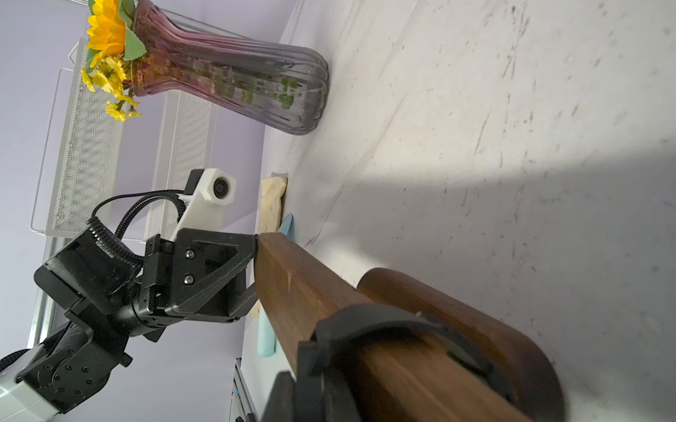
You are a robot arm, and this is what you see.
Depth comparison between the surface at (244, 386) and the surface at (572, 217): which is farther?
the surface at (244, 386)
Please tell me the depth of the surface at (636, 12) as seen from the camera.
~12.0cm
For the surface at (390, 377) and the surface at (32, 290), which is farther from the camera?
the surface at (32, 290)
